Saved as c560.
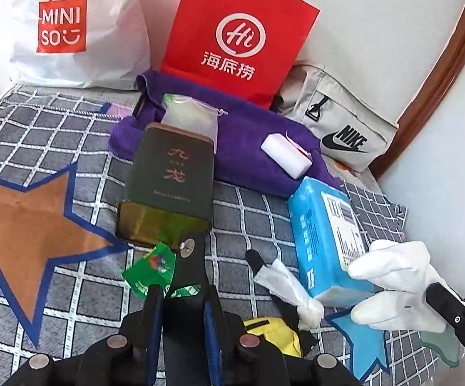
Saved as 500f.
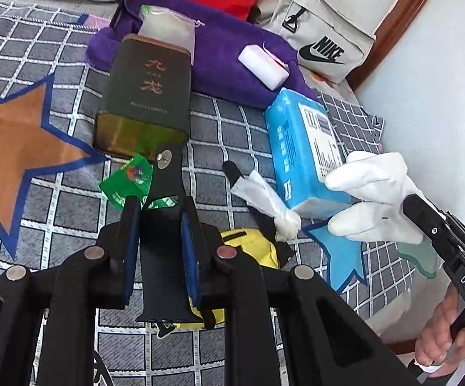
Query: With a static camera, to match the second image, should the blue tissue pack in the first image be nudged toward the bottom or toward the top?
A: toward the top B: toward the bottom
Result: A
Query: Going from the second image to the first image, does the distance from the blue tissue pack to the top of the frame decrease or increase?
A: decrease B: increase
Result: B
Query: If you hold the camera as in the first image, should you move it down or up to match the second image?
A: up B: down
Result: B
